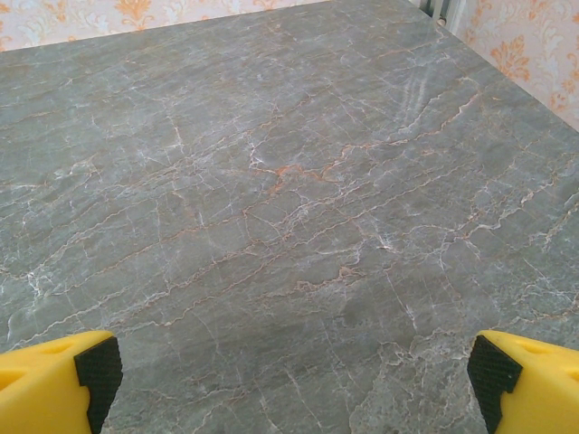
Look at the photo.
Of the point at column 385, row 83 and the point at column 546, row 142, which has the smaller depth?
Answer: the point at column 546, row 142
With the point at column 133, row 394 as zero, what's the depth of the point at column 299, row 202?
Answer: 6.5 centimetres
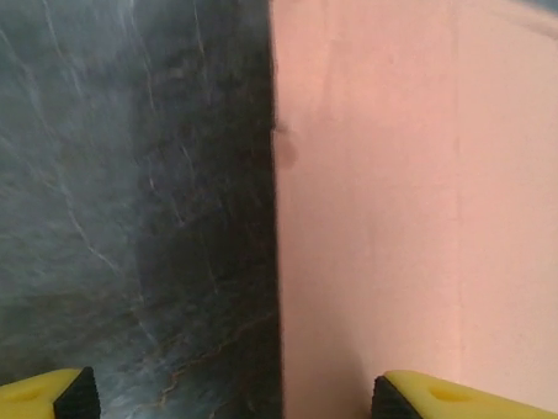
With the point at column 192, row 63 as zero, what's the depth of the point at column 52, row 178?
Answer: -2.2 centimetres
